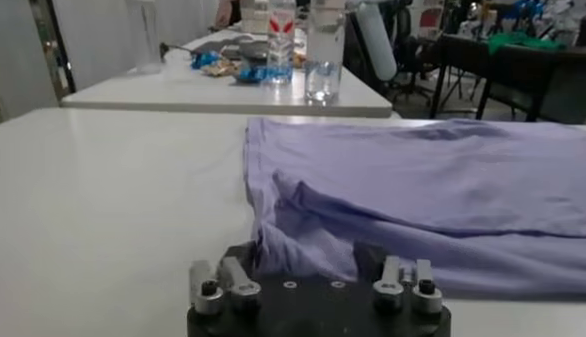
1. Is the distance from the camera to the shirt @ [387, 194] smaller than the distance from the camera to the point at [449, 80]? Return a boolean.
True
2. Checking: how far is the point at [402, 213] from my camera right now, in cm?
Estimated at 28.3 centimetres.
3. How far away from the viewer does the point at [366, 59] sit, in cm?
219.0 centimetres from the camera.
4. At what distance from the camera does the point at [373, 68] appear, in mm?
About 2188 millimetres from the camera.
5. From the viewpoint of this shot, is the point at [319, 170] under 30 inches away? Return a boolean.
True
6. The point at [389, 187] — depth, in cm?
It's about 32.6 centimetres away.
